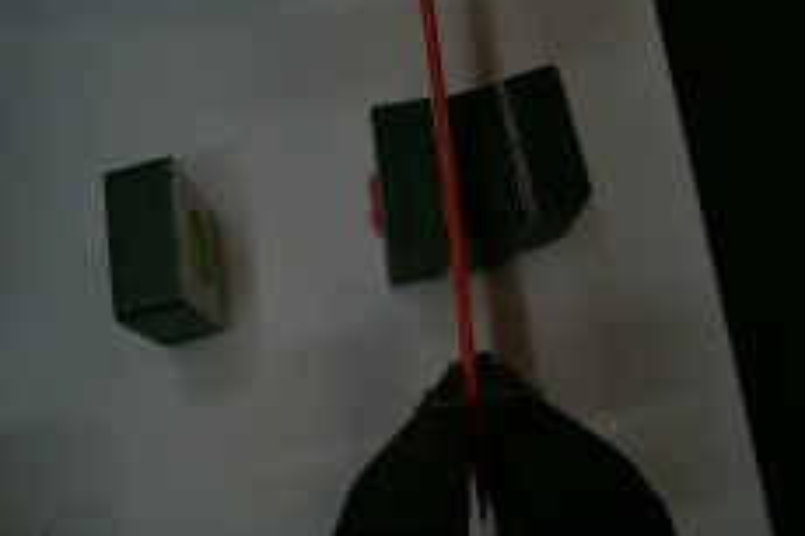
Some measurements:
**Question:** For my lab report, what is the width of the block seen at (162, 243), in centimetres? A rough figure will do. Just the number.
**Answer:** 3

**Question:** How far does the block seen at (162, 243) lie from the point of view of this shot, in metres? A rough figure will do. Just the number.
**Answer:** 0.15

